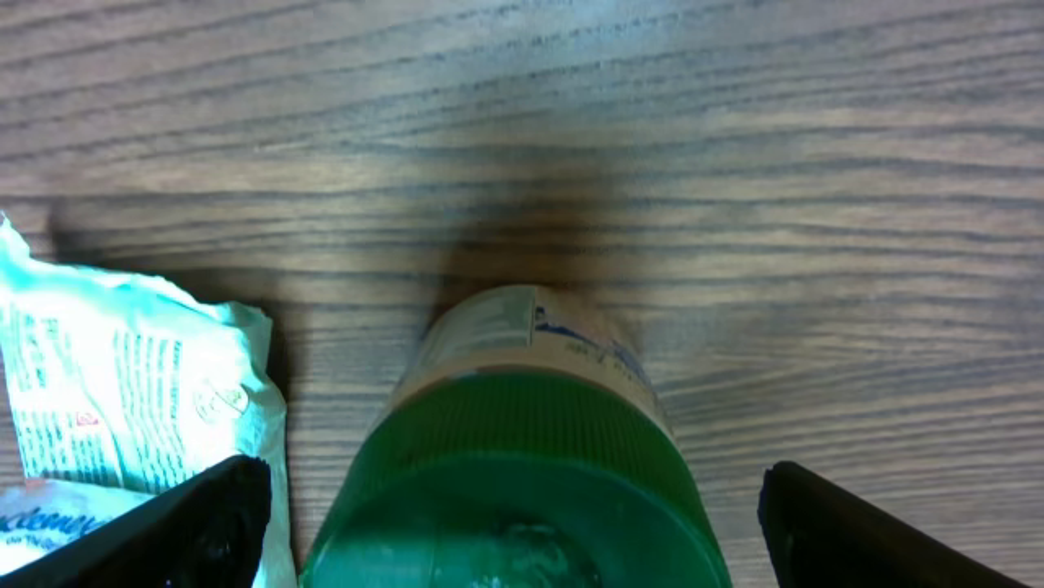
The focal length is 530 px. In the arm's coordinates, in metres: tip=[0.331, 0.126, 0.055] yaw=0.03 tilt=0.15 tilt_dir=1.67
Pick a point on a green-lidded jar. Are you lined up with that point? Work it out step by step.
Green-lidded jar: at (519, 489)
Going straight down, the gripper lands at: (516, 486)
Gap right in the image ~ 0.001 m
Gap up in the image ~ 0.014 m
Image right, in the arm's axes = (cos(yaw), sin(yaw)) = (cos(0.03), sin(0.03)) = (1.000, 0.030)
Image up, in the arm's axes = (-sin(yaw), cos(yaw)) = (-0.030, 1.000)
Move = gap right * image right + gap up * image up = 0.001 * (1.000, 0.030) + 0.014 * (-0.030, 1.000) = (0.001, 0.014) m
Target = tip + move = (0.331, 0.126) + (0.001, 0.014) = (0.332, 0.140) m
Length of the move = sqrt(0.001**2 + 0.014**2) = 0.014 m
Lined up (within 0.02 m)? 0.014 < 0.02, so yes
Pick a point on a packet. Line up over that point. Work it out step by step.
Packet: at (142, 392)
Going straight down, the gripper lands at: (516, 486)
Gap right in the image ~ -0.094 m
Gap up in the image ~ -0.001 m
Image right, in the arm's axes = (cos(yaw), sin(yaw)) = (cos(0.03), sin(0.03)) = (1.000, 0.030)
Image up, in the arm's axes = (-sin(yaw), cos(yaw)) = (-0.030, 1.000)
Move = gap right * image right + gap up * image up = -0.094 * (1.000, 0.030) + (-0.001) * (-0.030, 1.000) = (-0.094, -0.004) m
Target = tip + move = (0.331, 0.126) + (-0.094, -0.004) = (0.237, 0.122) m
Length of the move = sqrt((-0.094)**2 + (-0.004)**2) = 0.094 m
Already lined up (within 0.02 m)? 0.094 >= 0.02, so no
